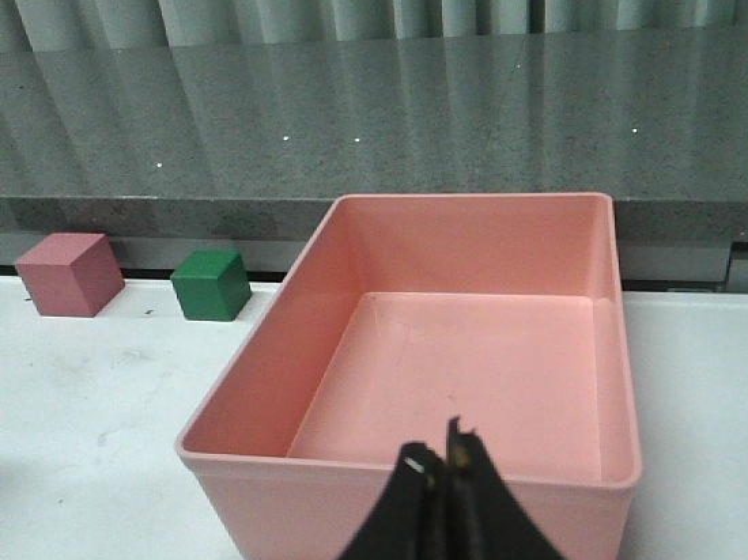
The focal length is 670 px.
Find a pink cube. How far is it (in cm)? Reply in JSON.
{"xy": [71, 275], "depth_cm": 63.3}
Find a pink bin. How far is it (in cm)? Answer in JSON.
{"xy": [427, 309], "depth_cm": 61.8}
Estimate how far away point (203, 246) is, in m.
0.676
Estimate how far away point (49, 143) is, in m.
0.809
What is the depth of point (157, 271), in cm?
71.3
